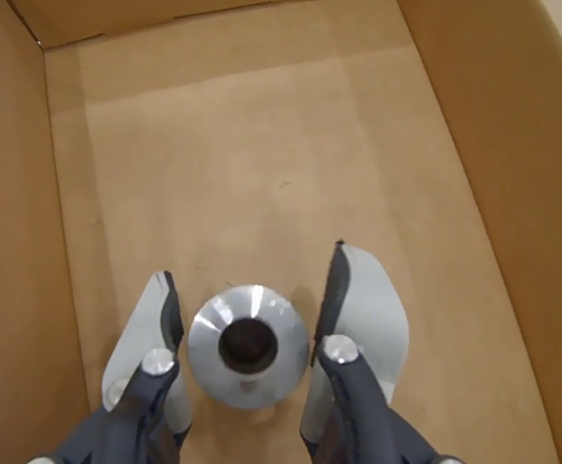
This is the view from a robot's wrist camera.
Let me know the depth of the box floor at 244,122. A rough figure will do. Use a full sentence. Measured from the camera, the box floor at 244,122 is 7 inches away.
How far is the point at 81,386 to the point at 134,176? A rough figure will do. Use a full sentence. Taking depth into account, the point at 81,386 and the point at 134,176 are 4 inches apart.
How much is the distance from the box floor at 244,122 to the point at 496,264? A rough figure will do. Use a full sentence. The straight-line distance between the box floor at 244,122 and the point at 496,264 is 6 inches.
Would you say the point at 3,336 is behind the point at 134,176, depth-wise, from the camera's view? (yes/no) No.
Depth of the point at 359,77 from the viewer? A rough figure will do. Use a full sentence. The z-distance from the camera to the point at 359,77 is 8 inches.
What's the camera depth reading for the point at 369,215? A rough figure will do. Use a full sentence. The camera is separated from the point at 369,215 by 7 inches.
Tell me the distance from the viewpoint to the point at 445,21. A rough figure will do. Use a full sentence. The distance from the camera to the point at 445,21 comes out to 7 inches.
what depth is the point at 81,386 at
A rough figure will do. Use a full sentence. From the viewpoint of this photo, the point at 81,386 is 5 inches away.
